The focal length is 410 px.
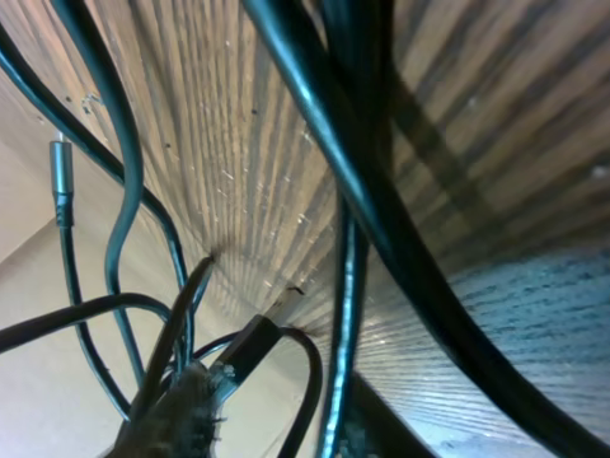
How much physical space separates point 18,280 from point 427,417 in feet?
2.830

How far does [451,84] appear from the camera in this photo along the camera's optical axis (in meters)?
0.041

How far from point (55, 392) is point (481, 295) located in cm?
87.1

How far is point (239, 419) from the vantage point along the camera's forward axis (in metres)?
0.733

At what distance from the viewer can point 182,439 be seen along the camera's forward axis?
2.60 inches

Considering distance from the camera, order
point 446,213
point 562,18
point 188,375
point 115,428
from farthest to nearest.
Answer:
point 115,428 > point 188,375 > point 446,213 > point 562,18

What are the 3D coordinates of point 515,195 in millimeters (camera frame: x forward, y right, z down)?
(47, 23, -4)

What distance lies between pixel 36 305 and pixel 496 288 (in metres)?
0.905

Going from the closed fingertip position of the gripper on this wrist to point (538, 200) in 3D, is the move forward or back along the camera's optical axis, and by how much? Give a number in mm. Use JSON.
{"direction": "back", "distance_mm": 50}

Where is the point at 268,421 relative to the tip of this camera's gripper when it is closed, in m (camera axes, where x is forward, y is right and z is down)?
(0.645, -0.060, 0.313)

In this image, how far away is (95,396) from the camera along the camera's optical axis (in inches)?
29.05

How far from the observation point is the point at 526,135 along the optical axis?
0.131 ft

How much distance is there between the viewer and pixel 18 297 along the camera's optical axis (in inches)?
29.98

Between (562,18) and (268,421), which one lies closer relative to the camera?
(562,18)

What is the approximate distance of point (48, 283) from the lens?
78.2 centimetres

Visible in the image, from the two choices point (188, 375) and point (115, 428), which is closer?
point (188, 375)

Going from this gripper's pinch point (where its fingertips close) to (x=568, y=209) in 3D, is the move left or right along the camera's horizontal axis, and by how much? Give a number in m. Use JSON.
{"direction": "right", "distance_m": 0.033}

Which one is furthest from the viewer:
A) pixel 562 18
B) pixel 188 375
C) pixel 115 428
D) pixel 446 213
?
pixel 115 428

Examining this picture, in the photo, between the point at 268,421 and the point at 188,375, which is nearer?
the point at 188,375

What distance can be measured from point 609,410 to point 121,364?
0.826 meters

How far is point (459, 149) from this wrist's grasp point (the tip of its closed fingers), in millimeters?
69

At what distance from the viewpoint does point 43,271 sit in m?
0.785

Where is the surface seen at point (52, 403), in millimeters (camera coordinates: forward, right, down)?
(720, -460, 319)

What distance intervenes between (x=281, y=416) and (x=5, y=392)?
1.650 feet

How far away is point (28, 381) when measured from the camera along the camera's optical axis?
0.723 metres

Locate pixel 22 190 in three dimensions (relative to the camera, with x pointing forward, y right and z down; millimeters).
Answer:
(644, -463, -63)
